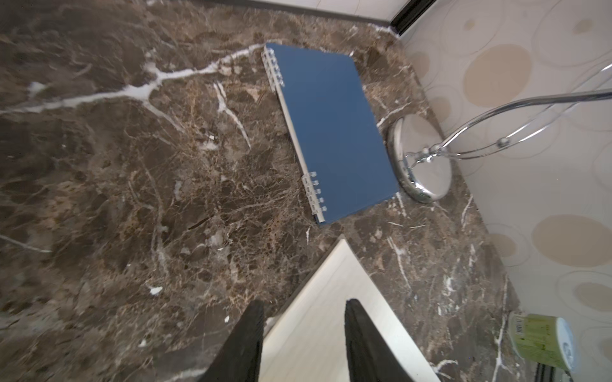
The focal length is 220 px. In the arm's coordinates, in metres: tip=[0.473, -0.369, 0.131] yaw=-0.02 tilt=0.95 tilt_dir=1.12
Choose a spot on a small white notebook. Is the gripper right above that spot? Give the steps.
Small white notebook: pixel (304, 349)
Where the gripper would land: (239, 295)
Offset right in the picture ≈ 0.066 m
Offset up in the picture ≈ -0.045 m
Picture right, in the arm's axes = (cos(yaw), sin(yaw)) = (cos(-0.02), sin(-0.02)) = (1.000, -0.020)
Picture up, in the arm's axes = (-sin(yaw), cos(yaw)) = (0.020, 1.000)
Move = offset right * picture right + offset up * picture up = 0.066 * (1.000, -0.020) + (-0.045) * (0.020, 1.000) = (0.065, -0.046) m
New position = tip + move = (0.473, -0.369) + (0.065, -0.046) = (0.538, -0.415) m
Length of the move = sqrt(0.065^2 + (-0.046)^2) = 0.080 m
Lined up (within 0.02 m)? 0.080 >= 0.02, so no
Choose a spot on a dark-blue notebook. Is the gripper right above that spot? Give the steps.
Dark-blue notebook: pixel (349, 180)
Where the gripper would land: (239, 295)
Offset right in the picture ≈ 0.121 m
Offset up in the picture ≈ 0.118 m
Picture right, in the arm's axes = (cos(yaw), sin(yaw)) = (cos(-0.02), sin(-0.02)) = (1.000, -0.020)
Picture up, in the arm's axes = (-sin(yaw), cos(yaw)) = (0.020, 1.000)
Move = offset right * picture right + offset up * picture up = 0.121 * (1.000, -0.020) + 0.118 * (0.020, 1.000) = (0.123, 0.116) m
New position = tip + move = (0.473, -0.369) + (0.123, 0.116) = (0.596, -0.253) m
Length of the move = sqrt(0.123^2 + 0.116^2) = 0.169 m
Lined up (within 0.02 m)? 0.169 >= 0.02, so no
